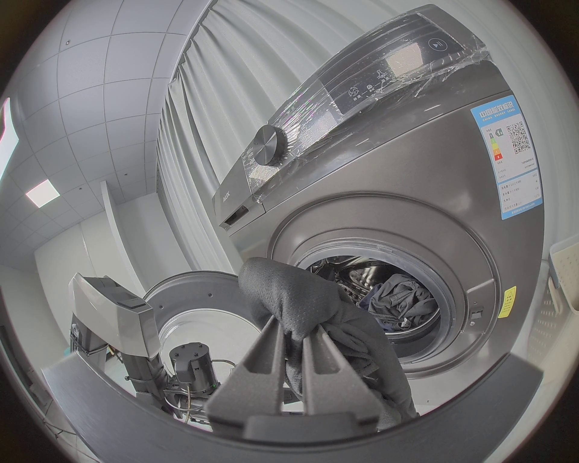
Operator: i need the depth for the spot at (353, 286)
Options: 597mm | 1270mm
Robot: 597mm
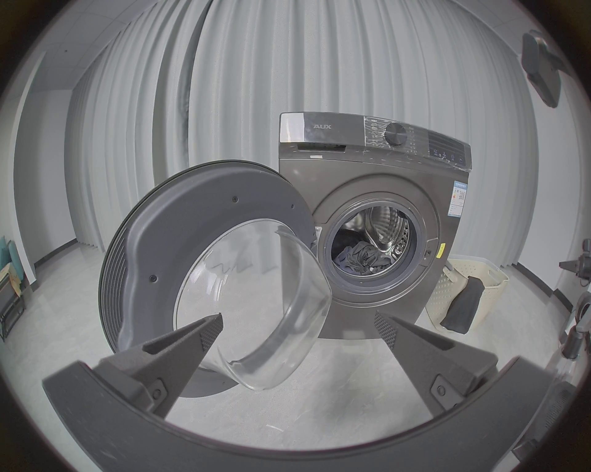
Operator: i need the depth for the spot at (273, 107)
Options: 1103mm | 755mm
Robot: 755mm
